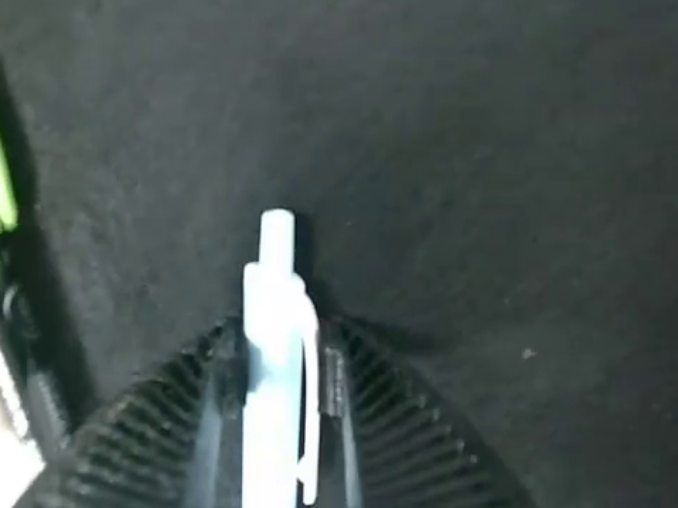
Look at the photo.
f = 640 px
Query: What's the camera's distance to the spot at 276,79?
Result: The depth is 0.106 metres.
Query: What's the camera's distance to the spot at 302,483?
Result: The depth is 0.140 metres.
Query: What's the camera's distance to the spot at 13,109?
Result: The depth is 0.110 metres.
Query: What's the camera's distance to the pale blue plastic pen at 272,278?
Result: The depth is 0.119 metres.
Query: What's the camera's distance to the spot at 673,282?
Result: The depth is 0.117 metres.
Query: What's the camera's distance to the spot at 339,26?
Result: The depth is 0.102 metres.
